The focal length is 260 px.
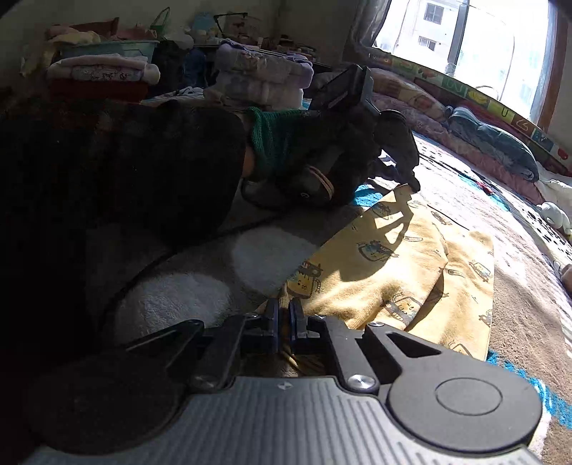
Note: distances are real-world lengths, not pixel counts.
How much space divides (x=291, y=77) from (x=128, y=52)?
2.984 ft

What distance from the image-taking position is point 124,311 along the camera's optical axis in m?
0.145

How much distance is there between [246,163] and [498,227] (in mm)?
479

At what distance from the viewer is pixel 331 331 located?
0.287ft

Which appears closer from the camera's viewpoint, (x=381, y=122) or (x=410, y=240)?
(x=410, y=240)

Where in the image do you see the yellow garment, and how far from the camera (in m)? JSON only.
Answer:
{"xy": [411, 258], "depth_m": 0.208}

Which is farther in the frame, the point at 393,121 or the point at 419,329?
the point at 393,121

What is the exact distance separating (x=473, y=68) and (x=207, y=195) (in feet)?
6.499

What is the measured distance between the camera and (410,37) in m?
1.283

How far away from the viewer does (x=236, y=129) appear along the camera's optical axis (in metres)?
0.196

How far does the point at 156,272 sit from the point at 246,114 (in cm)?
15.1

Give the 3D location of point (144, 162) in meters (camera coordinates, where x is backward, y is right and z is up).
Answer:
(-0.161, -0.095, 0.055)

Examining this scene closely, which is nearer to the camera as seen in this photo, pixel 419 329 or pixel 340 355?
pixel 340 355

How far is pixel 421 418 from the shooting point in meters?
0.042

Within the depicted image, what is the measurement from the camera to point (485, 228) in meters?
0.364

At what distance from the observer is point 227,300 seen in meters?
0.165

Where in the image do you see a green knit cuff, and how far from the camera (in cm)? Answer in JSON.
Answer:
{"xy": [275, 143], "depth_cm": 22.3}

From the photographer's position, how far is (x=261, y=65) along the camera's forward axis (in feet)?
1.562

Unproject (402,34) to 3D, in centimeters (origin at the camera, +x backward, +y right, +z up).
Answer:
(-129.6, 83.9, 144.0)
